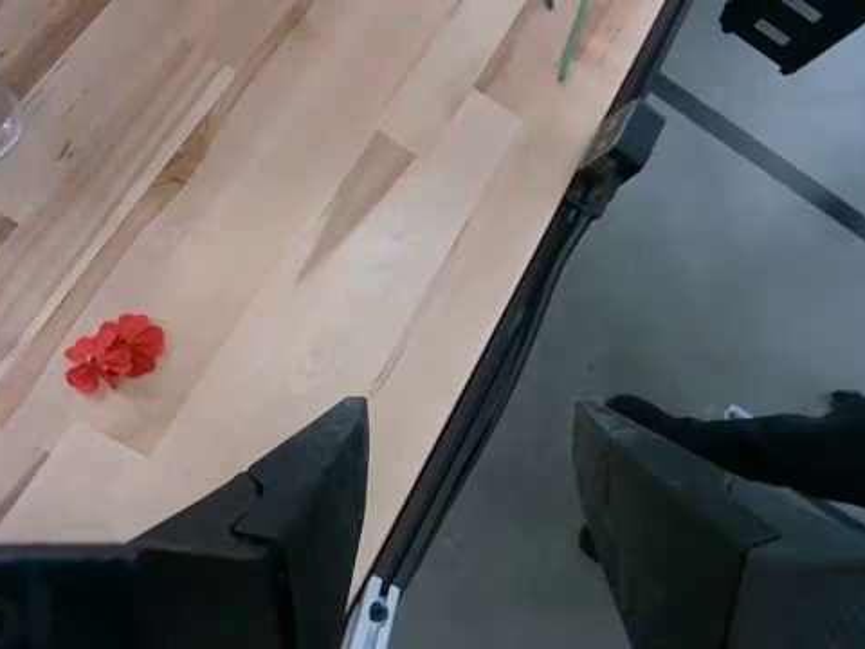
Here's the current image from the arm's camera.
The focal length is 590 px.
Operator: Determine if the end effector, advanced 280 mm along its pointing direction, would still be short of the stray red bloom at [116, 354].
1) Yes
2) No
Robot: 2)
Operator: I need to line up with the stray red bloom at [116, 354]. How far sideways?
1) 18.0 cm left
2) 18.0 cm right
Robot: 1)
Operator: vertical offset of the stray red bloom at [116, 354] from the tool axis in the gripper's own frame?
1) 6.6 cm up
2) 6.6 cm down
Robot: 2)
